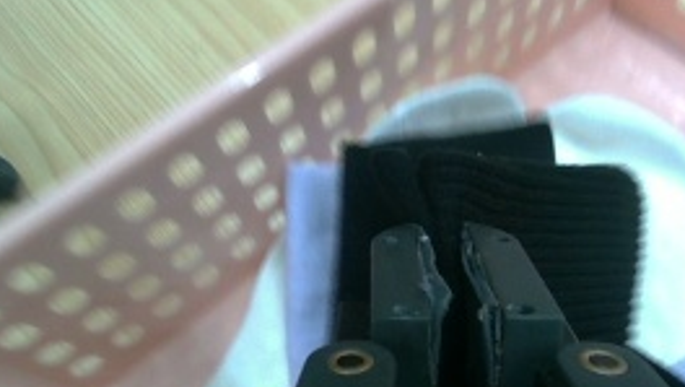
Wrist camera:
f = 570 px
(1) Range to pixel [323, 32]?
Solution: approximately 15.1 centimeters
(2) Range to pixel [380, 16]?
Solution: approximately 16.0 centimeters
(3) What's the camera's distance to pixel [79, 258]?
Solution: approximately 14.8 centimeters
(4) Depth to pixel [29, 66], please.
Solution: approximately 27.8 centimeters
(5) Estimate how far from the lens pixel [361, 81] is.
Solution: approximately 17.3 centimeters
(6) Tell me how far it is between pixel [79, 258] and pixel [328, 154].
Solution: approximately 7.8 centimeters
(7) What depth does the camera see pixel [193, 162] at?
Solution: approximately 15.1 centimeters
(8) Pixel [361, 81] from pixel [380, 16], distance?
Solution: approximately 2.1 centimeters
